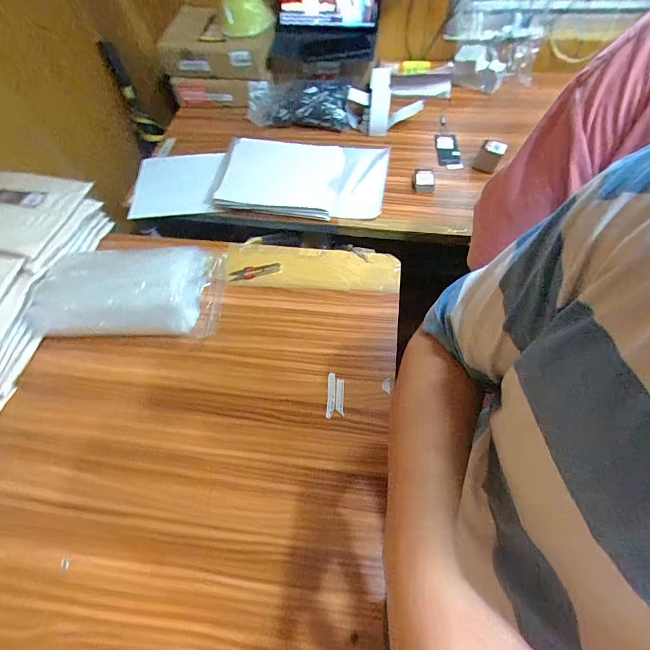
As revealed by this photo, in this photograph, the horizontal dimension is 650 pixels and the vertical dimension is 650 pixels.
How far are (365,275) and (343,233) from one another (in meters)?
0.148

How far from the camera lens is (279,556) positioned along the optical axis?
0.494 m

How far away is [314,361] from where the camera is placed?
63.2cm

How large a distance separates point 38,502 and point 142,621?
240 millimetres

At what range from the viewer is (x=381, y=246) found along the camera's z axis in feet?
2.671

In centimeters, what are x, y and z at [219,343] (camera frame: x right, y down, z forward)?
(-19.3, 3.5, 65.4)

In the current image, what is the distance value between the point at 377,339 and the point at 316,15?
0.861 m

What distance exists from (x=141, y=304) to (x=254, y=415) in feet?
0.891

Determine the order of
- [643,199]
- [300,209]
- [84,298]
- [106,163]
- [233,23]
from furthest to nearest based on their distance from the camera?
[106,163], [233,23], [300,209], [84,298], [643,199]

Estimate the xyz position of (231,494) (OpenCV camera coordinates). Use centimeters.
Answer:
(-13.9, 25.3, 53.5)

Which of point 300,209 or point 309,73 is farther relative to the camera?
point 309,73

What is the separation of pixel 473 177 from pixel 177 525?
89.9 cm

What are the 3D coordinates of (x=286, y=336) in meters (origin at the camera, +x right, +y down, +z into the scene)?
(-0.070, 0.022, 0.661)

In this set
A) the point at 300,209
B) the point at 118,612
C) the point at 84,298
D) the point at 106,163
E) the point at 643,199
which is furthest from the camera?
the point at 106,163

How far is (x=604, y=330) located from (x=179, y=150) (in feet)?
3.418

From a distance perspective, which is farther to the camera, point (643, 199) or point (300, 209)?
point (300, 209)

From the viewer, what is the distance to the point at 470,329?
0.310m

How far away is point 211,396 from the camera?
1.997 feet

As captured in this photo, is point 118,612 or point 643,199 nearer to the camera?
point 643,199

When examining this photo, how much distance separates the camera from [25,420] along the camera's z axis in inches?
23.77

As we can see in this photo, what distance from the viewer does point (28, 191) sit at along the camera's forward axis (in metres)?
0.707

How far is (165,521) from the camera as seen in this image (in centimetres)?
52.2

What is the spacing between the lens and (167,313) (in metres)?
0.626
